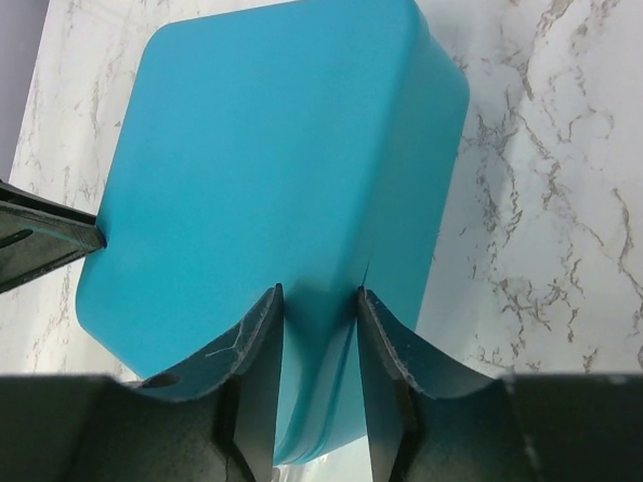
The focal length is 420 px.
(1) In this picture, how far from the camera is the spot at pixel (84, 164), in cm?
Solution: 43.9cm
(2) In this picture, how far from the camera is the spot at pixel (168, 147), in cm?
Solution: 22.2cm
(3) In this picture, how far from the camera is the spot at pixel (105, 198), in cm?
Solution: 25.6cm
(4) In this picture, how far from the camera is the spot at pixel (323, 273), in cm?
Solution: 15.1cm
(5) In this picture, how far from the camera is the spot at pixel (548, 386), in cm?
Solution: 3.4cm
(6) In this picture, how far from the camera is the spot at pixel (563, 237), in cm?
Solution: 16.1cm
